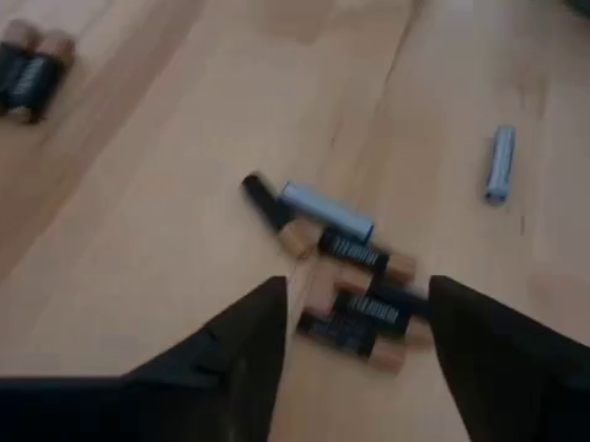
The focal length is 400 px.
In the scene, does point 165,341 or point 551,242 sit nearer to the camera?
point 165,341

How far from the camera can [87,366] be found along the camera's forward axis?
0.146m

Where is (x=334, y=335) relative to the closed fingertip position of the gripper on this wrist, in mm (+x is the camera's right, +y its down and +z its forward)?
(-2, 23, 41)

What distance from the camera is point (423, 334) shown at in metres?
0.152

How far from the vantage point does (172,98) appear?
7.95 inches

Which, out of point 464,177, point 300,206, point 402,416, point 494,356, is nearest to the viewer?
point 494,356

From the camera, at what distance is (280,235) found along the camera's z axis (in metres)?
0.168

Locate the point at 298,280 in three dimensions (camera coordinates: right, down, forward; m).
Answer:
(0.002, 0.025, 0.166)

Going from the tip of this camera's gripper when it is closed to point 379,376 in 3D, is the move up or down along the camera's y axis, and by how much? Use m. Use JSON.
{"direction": "down", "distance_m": 0.040}

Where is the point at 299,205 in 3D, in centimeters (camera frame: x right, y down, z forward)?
(0.2, -0.7, 17.2)

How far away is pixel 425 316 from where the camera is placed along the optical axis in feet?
0.509

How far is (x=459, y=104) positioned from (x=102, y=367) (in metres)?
0.211

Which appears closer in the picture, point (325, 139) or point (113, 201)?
point (113, 201)

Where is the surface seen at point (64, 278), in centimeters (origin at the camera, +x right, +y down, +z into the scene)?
(-9.0, 2.2, 16.0)

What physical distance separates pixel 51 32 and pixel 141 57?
4.1 cm

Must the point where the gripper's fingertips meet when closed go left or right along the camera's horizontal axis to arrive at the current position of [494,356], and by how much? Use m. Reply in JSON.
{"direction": "right", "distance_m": 0.020}

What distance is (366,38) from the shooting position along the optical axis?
0.761 ft

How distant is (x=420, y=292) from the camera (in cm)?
16.7

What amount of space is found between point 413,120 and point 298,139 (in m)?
0.064

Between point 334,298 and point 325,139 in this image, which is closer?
point 334,298

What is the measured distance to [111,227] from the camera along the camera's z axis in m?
0.170

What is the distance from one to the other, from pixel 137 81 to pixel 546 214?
0.705 feet

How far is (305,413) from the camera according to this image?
0.144 m

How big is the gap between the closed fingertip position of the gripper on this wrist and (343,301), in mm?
50

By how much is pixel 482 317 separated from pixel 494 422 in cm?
1.9

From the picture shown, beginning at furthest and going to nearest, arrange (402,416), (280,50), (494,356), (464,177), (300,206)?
(280,50) → (464,177) → (300,206) → (402,416) → (494,356)

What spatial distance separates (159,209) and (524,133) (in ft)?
0.631
